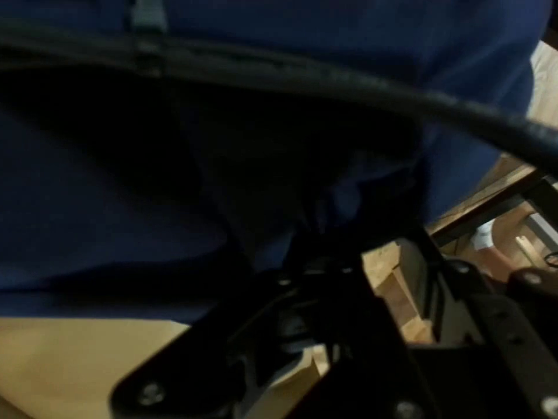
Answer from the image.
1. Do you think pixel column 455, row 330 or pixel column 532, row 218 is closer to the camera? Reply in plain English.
The nearer one is pixel column 455, row 330.
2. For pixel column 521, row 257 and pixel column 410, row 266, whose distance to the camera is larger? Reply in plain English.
I think pixel column 521, row 257.
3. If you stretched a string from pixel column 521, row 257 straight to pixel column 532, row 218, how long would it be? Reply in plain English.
Straight line: 23.3 cm.
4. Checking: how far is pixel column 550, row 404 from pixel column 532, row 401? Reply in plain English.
roughly 0.3 cm
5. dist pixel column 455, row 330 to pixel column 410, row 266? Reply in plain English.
That's roughly 5.0 cm.
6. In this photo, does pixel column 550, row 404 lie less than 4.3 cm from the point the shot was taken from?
nope
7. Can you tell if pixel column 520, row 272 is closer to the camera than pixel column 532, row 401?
nope
